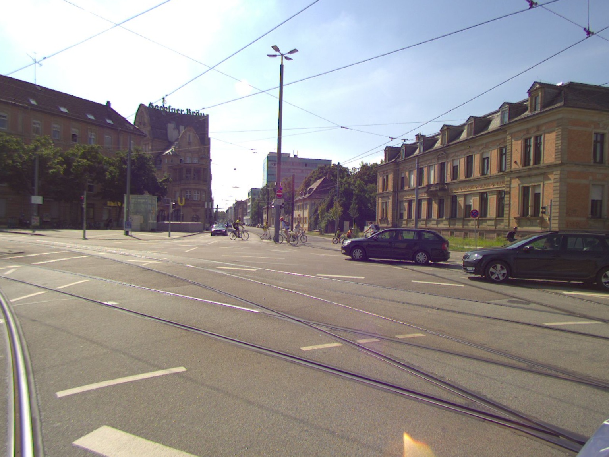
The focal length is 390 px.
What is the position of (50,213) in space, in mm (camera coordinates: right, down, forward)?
(-36168, -1982, 55653)

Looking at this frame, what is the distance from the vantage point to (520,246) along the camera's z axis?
435 inches

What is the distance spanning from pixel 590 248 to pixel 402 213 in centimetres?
4941

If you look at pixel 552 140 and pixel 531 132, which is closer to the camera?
pixel 552 140

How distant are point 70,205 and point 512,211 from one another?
2282 inches

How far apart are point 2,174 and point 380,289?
168ft

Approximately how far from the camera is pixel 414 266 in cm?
1453

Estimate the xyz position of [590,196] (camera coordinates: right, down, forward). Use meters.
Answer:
(22.65, -2.43, 31.53)

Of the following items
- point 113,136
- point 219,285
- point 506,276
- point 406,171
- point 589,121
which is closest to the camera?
point 219,285

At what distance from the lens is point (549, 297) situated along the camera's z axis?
8.62 metres

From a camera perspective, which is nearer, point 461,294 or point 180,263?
point 461,294

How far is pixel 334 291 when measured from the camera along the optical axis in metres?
8.76

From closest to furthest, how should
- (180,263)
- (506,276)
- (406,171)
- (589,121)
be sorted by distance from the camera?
(506,276) < (180,263) < (589,121) < (406,171)

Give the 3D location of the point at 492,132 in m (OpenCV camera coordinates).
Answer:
(18.88, -9.25, 39.82)

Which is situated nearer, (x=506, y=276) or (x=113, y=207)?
(x=506, y=276)

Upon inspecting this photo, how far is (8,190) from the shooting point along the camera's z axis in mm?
50874

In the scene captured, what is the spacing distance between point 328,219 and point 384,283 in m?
64.0

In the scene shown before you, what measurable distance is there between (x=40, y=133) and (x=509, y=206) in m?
59.1

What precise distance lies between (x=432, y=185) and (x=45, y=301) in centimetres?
4684

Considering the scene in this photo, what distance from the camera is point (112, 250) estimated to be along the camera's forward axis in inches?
701

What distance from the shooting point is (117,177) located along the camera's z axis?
54.1 m

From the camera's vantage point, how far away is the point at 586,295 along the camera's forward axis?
9.19m

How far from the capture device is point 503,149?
38870 millimetres
